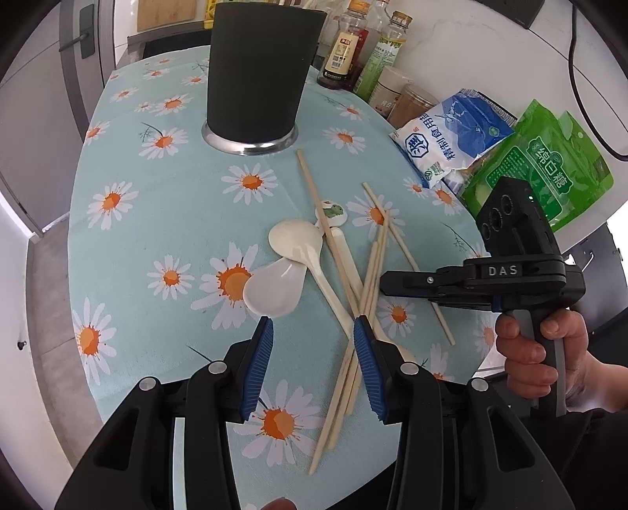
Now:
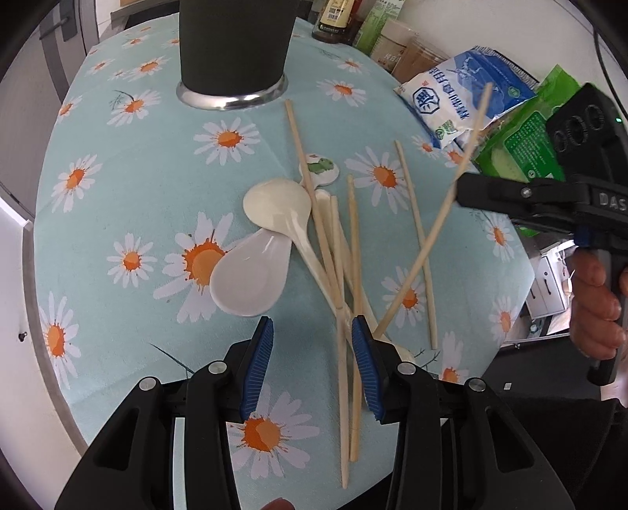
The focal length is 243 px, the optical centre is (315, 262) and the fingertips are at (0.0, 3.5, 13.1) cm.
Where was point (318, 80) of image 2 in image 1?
[324, 128]
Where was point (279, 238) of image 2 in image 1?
[296, 265]
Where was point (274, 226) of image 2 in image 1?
[293, 257]
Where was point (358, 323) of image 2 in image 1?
[361, 324]
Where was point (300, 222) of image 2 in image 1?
[314, 254]
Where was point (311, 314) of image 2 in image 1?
[321, 324]
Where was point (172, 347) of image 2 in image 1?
[206, 349]
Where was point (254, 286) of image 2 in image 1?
[274, 301]
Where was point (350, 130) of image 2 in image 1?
[351, 176]
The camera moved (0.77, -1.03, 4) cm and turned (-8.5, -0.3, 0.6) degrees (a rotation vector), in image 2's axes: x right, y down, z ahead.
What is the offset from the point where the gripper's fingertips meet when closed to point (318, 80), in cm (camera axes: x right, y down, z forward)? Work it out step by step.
Same point in image 1: (324, 128)
Lens distortion: too large to triangulate
Depth ≈ 22.7 cm
Right of the camera ≈ 0.4 cm
Down from the camera ≈ -21.5 cm
From the fingertips = (right, down, depth) - fingertips = (0.4, -21.5, 22.7) - (0.0, 3.5, 13.1) = (0.4, -25.0, 9.6) cm
Between the fingers? no
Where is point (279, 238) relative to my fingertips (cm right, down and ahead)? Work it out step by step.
Same point in image 1: (296, 265)
Lens distortion: small
Corrected for the turn = (296, 265) rotated by (8.5, 0.3, -0.6) degrees = (297, 229)
Parallax in x = 297 - 279 = 18 px
Pixels from centre = 297 - 315 = -18 px
Depth = (focal length × move right - pixels from centre × move ahead) / parallax = (243 × 0.77 - (-18) × 4) / 18 = (187.11 - (-72)) / 18 = 259.11 / 18 = 14.4 cm
Right of the camera = (x - centre x) × depth / focal length = (279 - 315) × 14.4 / 243 = -2.1 cm
Down from the camera = (y - centre y) × depth / focal length = (238 - 262) × 14.4 / 243 = -1.4 cm
From the fingertips = (right, down, depth) - fingertips = (-2.1, -1.4, 14.4) - (0.0, 3.5, 13.1) = (-2.1, -4.9, 1.3) cm
Between the fingers? no
